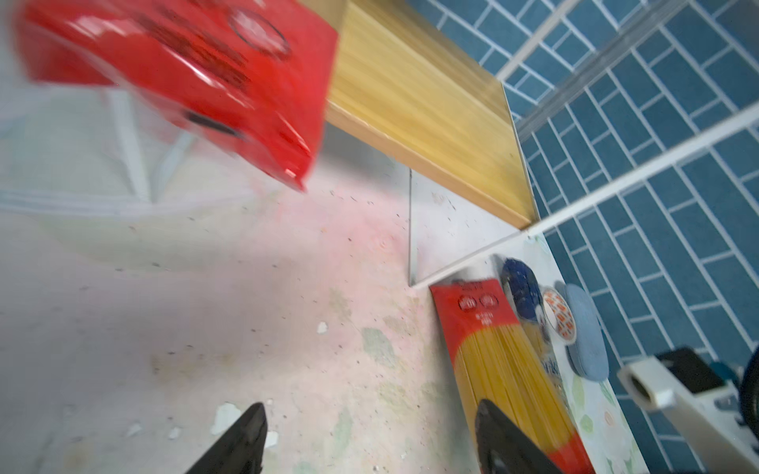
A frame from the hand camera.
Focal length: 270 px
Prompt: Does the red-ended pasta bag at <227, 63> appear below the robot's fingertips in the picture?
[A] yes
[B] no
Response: B

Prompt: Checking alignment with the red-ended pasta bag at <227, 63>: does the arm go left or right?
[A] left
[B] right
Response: A

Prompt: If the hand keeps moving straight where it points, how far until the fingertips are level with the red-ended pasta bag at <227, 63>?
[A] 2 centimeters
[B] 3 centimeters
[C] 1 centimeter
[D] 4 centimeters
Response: D

